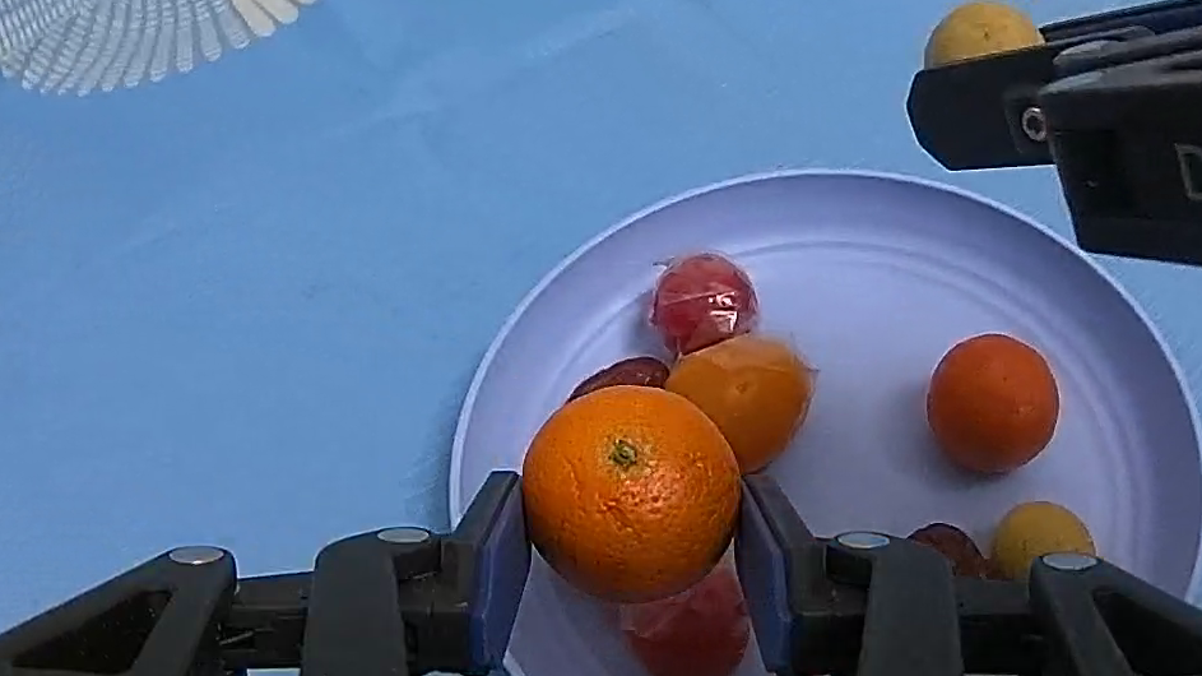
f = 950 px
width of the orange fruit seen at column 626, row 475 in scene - 3 cm
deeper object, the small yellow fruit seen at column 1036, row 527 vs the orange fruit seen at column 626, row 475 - The small yellow fruit
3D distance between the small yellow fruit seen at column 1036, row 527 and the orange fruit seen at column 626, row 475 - 13 cm
